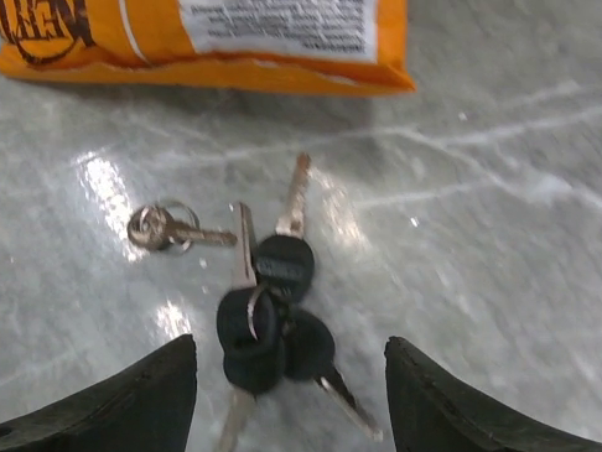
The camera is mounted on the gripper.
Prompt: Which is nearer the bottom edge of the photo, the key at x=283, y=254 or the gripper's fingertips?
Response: the gripper's fingertips

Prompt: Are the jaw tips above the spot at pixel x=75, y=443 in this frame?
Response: yes

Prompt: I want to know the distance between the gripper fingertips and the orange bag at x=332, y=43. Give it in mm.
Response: 95 mm

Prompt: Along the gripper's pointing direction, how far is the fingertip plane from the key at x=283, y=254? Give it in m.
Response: 0.056 m

